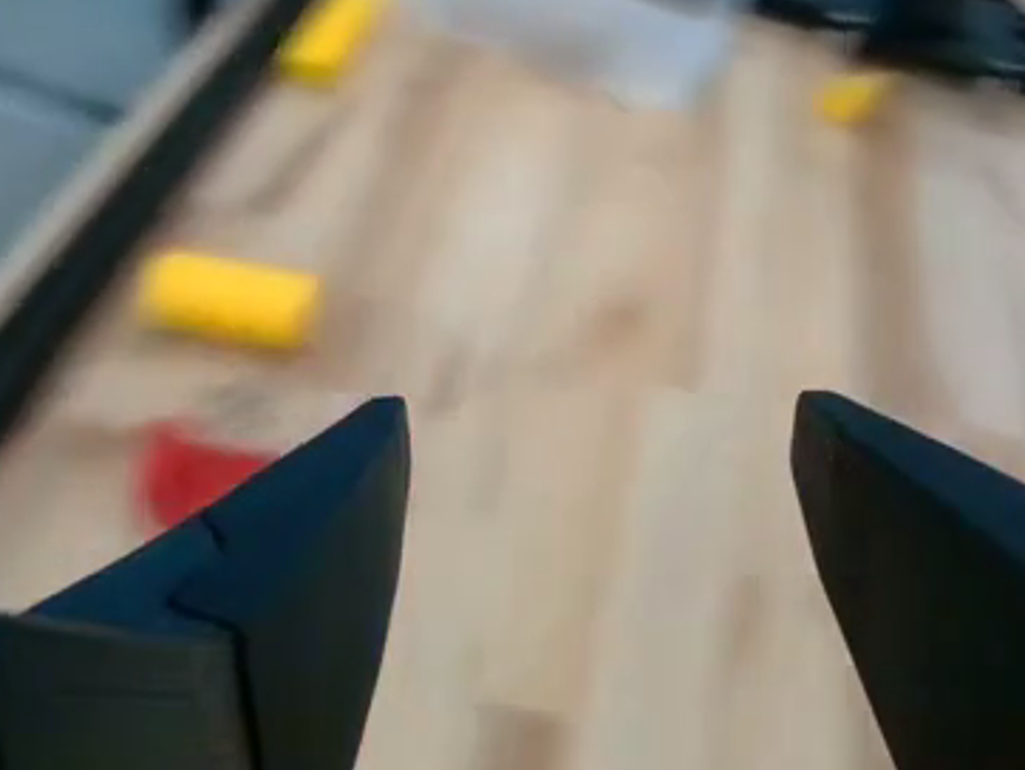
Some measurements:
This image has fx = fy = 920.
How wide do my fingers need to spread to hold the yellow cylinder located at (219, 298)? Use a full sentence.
The physical width of the yellow cylinder located at (219, 298) comes out to 0.033 m.
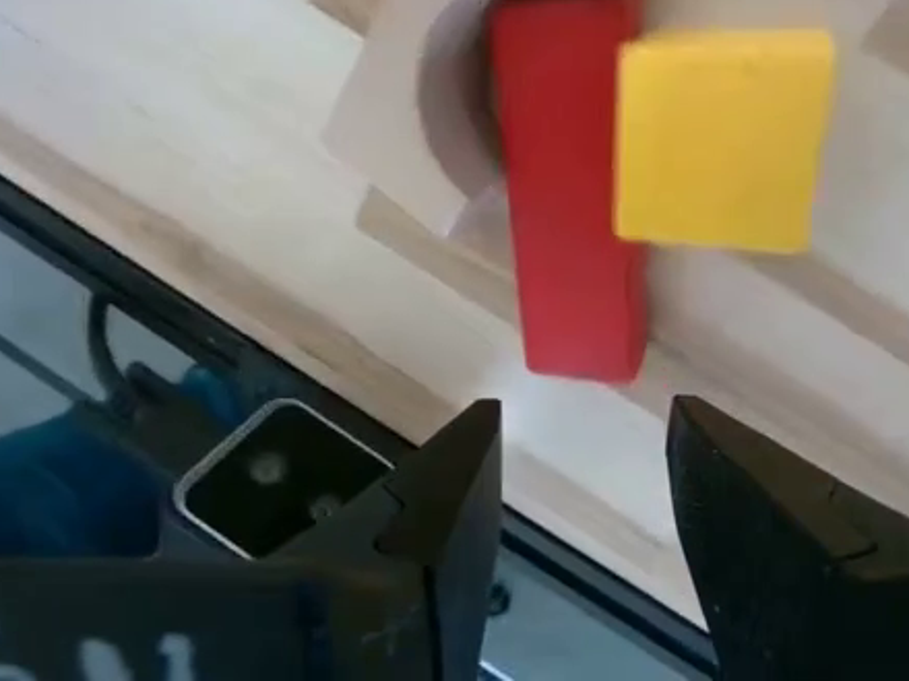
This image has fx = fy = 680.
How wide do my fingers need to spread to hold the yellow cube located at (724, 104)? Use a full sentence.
The physical width of the yellow cube located at (724, 104) comes out to 0.029 m.
